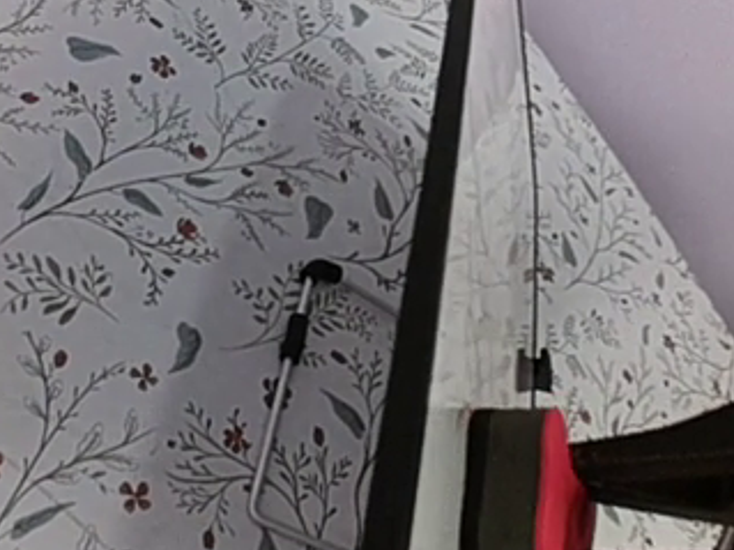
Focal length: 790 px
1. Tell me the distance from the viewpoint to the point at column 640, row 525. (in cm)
It's about 49.7 cm away.
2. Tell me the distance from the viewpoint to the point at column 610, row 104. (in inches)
It's about 32.1 in away.
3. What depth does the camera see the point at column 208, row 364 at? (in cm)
I'd say 35.5 cm.
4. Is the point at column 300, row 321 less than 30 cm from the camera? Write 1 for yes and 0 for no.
0
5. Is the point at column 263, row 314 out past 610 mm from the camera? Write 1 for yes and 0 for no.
0
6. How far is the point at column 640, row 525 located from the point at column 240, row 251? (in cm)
~32.6 cm
